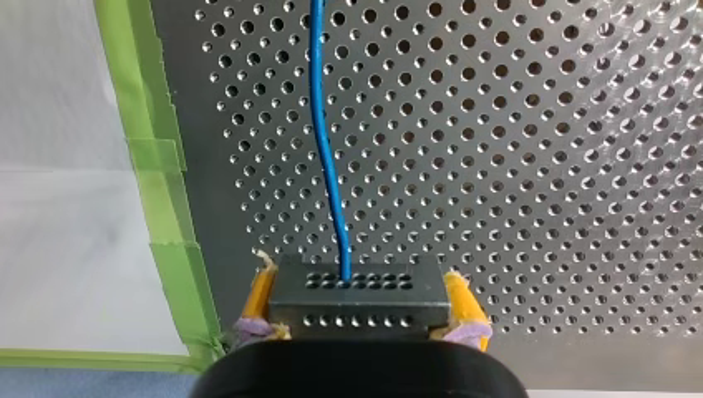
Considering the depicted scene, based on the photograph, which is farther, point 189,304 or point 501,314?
point 189,304

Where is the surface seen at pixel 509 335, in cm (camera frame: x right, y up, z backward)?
(13.1, -10.3, -41.8)

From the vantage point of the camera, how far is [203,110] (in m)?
0.359

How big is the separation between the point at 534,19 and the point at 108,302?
42.6 cm

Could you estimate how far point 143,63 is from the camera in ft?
1.146

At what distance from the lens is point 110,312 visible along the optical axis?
1.551 ft

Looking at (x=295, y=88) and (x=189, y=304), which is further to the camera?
(x=189, y=304)

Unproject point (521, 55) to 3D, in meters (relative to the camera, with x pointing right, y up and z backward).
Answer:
(0.106, 0.099, -0.315)

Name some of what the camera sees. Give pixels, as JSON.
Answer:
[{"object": "dark perforated connector", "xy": [357, 297]}, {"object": "blue cable", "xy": [322, 140]}]

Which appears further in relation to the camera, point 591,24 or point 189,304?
point 189,304

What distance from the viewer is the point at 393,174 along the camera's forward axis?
363 mm

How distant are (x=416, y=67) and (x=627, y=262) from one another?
213 mm

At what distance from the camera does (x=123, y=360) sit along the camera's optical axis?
50.5 centimetres

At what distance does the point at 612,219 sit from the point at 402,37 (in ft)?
0.644

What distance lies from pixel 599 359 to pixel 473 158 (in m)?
0.211

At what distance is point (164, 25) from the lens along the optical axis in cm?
33.4

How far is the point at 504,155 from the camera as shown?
13.59 inches

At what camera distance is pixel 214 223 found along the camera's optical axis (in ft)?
1.328
